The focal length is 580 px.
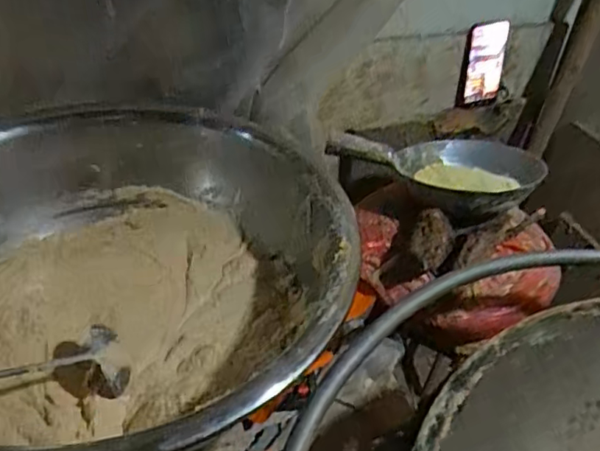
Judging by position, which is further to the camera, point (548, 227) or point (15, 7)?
point (548, 227)

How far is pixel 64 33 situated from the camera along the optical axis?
0.67 metres

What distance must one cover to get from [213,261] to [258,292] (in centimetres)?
11.3

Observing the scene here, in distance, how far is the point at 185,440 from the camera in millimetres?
477

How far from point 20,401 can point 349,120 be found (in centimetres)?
72.9

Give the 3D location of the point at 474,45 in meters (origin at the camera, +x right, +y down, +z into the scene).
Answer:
(0.322, -0.332, 1.079)

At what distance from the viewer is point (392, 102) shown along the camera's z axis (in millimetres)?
1109

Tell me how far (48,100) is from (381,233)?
0.54 m

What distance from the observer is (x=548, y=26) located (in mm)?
1127

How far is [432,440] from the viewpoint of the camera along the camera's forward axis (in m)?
0.46

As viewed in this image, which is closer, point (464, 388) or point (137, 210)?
point (464, 388)

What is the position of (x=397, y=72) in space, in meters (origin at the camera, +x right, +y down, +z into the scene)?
(0.177, -0.278, 1.063)

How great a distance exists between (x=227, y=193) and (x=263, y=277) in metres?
0.17

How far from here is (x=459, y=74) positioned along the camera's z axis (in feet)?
3.62

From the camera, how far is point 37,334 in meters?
0.73

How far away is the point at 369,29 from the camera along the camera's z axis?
0.94 meters

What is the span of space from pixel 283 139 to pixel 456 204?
0.887ft

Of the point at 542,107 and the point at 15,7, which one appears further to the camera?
the point at 542,107

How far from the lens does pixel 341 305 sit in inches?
23.98

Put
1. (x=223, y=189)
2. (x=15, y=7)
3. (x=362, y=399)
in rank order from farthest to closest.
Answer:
(x=223, y=189), (x=362, y=399), (x=15, y=7)

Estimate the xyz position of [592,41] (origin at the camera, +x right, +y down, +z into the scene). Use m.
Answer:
(0.553, -0.347, 1.110)

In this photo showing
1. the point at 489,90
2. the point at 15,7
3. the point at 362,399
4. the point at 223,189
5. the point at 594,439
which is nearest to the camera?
the point at 594,439

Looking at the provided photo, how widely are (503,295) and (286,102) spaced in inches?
18.22
